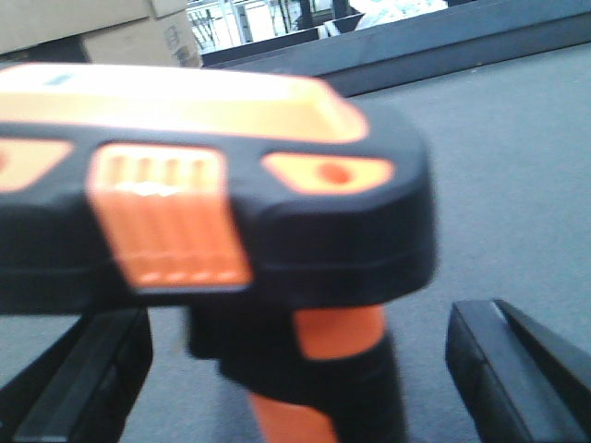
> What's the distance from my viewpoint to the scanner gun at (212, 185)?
Approximately 0.063 metres.
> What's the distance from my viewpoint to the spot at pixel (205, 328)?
Approximately 0.086 metres.
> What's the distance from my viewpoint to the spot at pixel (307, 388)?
Approximately 0.103 metres.
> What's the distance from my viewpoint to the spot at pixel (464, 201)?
Approximately 0.344 metres.
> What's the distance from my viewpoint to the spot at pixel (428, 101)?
Approximately 0.545 metres.
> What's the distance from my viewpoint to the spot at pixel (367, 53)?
Approximately 0.599 metres.
